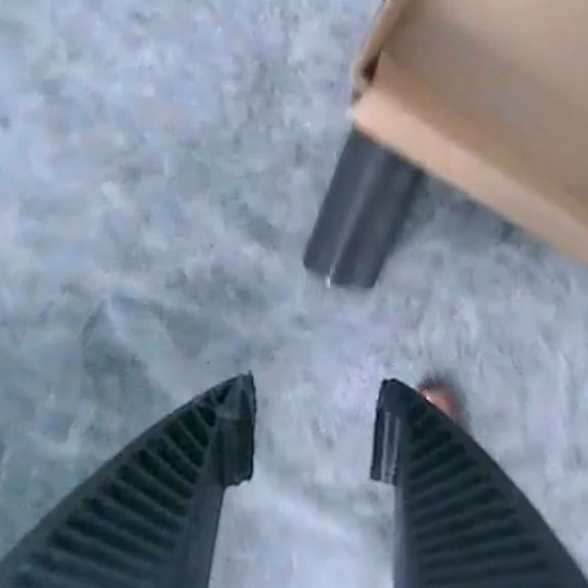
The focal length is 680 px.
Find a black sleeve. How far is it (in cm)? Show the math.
Pixel: (359, 207)
Endpoints: (324, 198), (402, 231)
Size in pixels = √((402 - 324)² + (231 - 198)²) = 85 px
Real size ≈ 2.0 cm
Depth = focal length × real size / size in pixels = 680 × 2.0 / 85 = 16.0 cm
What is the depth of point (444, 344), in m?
0.17
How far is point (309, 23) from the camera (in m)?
0.15
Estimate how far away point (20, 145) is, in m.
0.16
